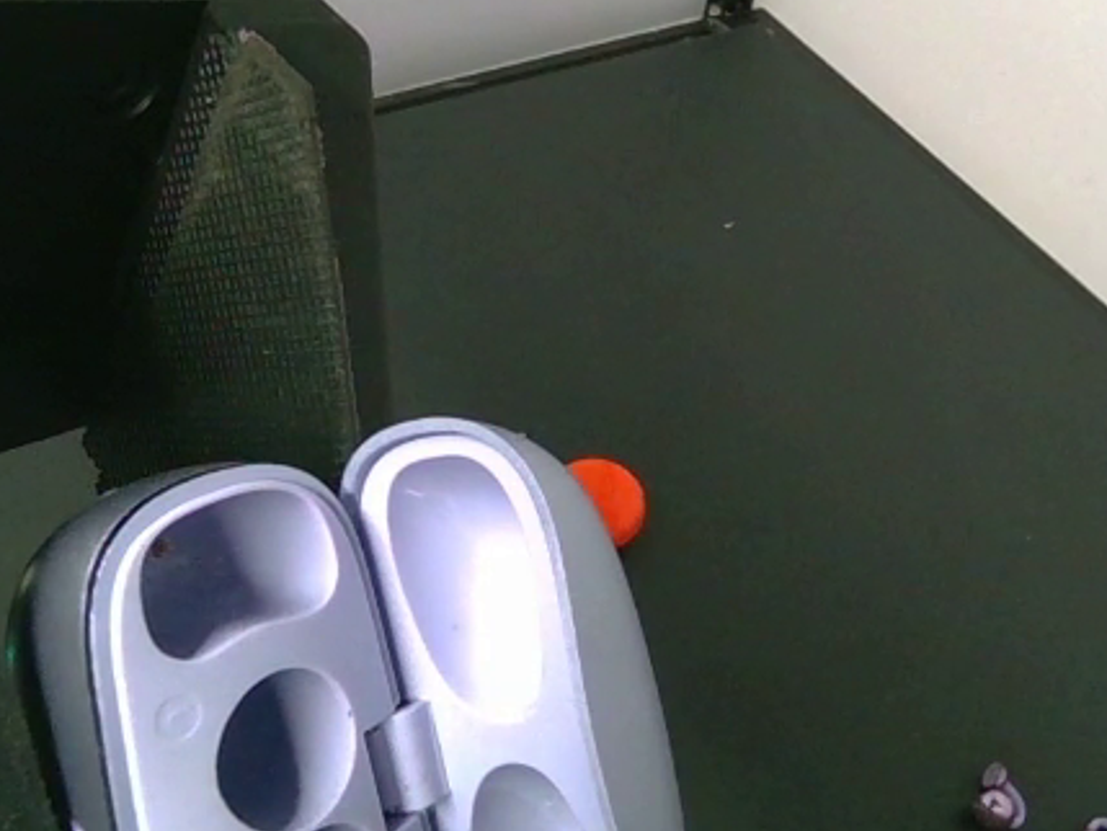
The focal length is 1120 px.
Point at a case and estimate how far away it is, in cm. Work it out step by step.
Location: (341, 687)
Endpoints: (54, 769), (641, 639)
Span in the image = sqrt((641 - 54)**2 + (769 - 639)**2) = 601 px
Actual span ~ 5.1 cm
Distance from the camera = focal length * actual span / span in the image = 1120 * 5.1 / 601 = 9.5 cm
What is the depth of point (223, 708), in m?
0.094
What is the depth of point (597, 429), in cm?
60.6
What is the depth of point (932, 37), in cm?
83.3
